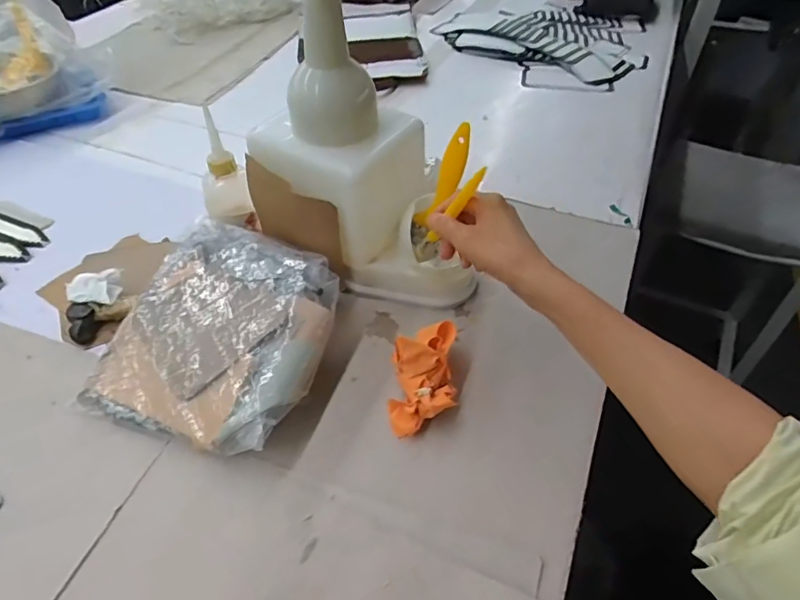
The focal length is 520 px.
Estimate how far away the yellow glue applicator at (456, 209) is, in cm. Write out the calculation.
Endpoints: (486, 167), (429, 242)
Actual size: about 8.6 cm
Size in pixels = sqrt((486 - 429)^2 + (242 - 167)^2) = 94 px
Distance = focal length * actual size / size in pixels = 520 * 8.6 / 94 = 47.6 cm
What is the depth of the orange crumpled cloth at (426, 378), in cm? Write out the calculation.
Endpoints: (450, 321), (398, 437)
Actual size: about 11.8 cm
Size in pixels = sqrt((450 - 398)^2 + (437 - 321)^2) = 127 px
Distance = focal length * actual size / size in pixels = 520 * 11.8 / 127 = 48.3 cm
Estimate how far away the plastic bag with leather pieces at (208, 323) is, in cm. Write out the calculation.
Endpoints: (253, 230), (179, 434)
Actual size: about 21.6 cm
Size in pixels = sqrt((253 - 179)^2 + (434 - 230)^2) = 217 px
Distance = focal length * actual size / size in pixels = 520 * 21.6 / 217 = 51.8 cm
